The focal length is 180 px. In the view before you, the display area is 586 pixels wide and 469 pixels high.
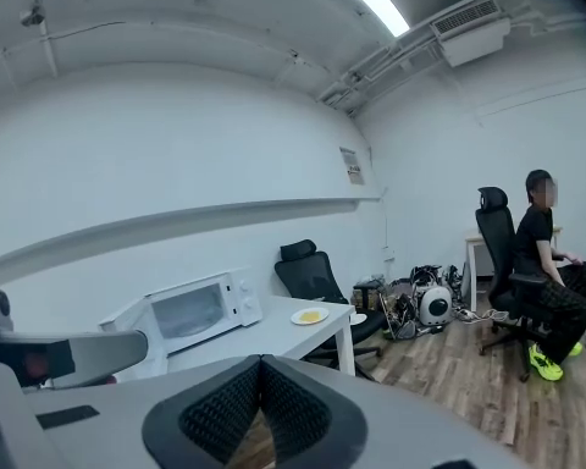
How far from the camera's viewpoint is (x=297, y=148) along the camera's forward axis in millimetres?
1951

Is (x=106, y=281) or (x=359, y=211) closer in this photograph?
(x=106, y=281)

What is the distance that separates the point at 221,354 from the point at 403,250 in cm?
305.9

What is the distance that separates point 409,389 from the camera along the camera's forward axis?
0.861 meters

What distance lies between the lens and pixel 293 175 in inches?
71.90

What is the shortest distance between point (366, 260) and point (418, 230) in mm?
954

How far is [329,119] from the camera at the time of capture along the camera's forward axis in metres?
2.534

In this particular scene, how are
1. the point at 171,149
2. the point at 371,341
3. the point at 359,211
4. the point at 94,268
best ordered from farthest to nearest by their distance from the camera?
1. the point at 359,211
2. the point at 371,341
3. the point at 171,149
4. the point at 94,268

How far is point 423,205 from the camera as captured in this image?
2.533m

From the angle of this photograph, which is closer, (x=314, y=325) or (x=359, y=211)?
(x=314, y=325)

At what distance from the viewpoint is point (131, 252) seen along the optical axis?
3.135 ft

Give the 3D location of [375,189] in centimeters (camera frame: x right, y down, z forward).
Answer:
(131.9, -72.5, 291.4)

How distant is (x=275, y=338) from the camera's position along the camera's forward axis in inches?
22.44

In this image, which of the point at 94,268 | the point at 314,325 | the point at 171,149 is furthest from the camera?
the point at 171,149

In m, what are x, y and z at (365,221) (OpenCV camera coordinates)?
(1.057, -0.199, 2.680)

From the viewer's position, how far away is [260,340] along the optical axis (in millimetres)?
573

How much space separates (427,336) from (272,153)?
2.200m

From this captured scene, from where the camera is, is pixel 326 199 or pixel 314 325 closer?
pixel 314 325

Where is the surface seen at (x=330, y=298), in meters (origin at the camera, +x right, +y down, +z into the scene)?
(0.282, 0.463, 1.306)

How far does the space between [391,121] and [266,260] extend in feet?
9.562

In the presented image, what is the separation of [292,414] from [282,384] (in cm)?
1.6

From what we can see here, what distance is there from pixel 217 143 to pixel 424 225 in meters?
2.852

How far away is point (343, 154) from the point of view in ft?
8.326
